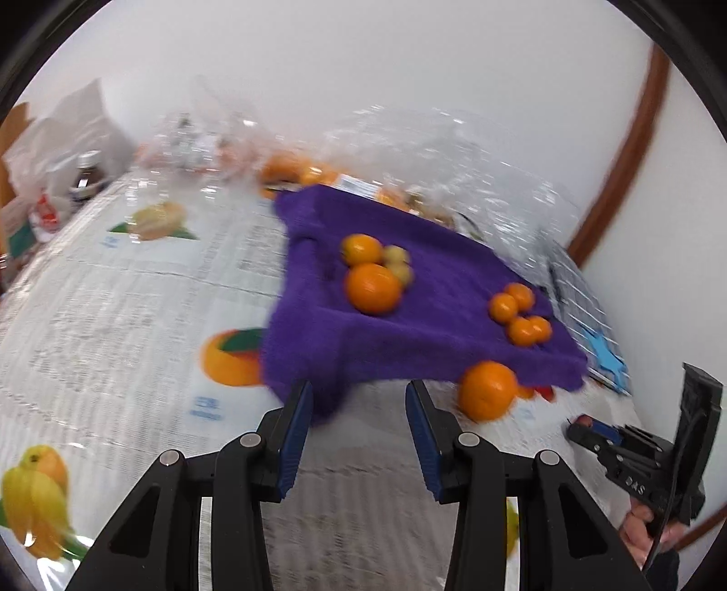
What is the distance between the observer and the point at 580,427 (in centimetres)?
18.1

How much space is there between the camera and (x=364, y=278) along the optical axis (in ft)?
0.644

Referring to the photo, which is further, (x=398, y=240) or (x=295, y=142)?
(x=295, y=142)

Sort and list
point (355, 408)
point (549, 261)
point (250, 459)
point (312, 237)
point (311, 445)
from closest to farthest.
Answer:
point (250, 459) < point (311, 445) < point (355, 408) < point (312, 237) < point (549, 261)

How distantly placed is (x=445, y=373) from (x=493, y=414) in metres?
0.046

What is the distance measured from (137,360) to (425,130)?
0.452m

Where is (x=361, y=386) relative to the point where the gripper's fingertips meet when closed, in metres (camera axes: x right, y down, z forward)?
(0.001, 0.009, 0.036)

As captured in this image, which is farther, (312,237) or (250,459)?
(312,237)

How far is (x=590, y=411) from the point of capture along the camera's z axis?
25.0 cm

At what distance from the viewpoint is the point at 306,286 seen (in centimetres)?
15.8

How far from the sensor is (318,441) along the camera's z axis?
0.425 feet

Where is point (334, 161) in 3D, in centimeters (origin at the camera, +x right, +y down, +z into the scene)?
(-3.7, -22.2, 36.2)

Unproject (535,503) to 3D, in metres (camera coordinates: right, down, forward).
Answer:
(0.046, 0.049, 0.050)

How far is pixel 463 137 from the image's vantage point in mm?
418

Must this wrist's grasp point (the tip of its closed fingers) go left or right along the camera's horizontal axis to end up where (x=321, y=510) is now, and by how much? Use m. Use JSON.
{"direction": "left", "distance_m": 0.018}

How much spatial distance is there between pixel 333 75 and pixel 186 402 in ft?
1.554

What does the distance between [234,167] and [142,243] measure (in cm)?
12.9

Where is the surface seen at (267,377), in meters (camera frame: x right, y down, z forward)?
(-0.046, 0.031, 0.132)

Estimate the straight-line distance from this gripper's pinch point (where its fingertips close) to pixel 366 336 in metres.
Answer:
0.030

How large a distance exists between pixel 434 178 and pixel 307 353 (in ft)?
1.267

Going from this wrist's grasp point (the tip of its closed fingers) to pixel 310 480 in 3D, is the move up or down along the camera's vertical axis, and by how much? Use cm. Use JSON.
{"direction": "down", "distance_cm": 4.3}

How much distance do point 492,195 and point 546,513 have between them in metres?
0.454

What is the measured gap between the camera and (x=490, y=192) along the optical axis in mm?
387

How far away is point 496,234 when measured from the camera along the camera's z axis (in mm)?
391

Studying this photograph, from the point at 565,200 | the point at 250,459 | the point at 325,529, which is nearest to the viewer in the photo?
the point at 250,459

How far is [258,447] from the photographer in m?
0.072
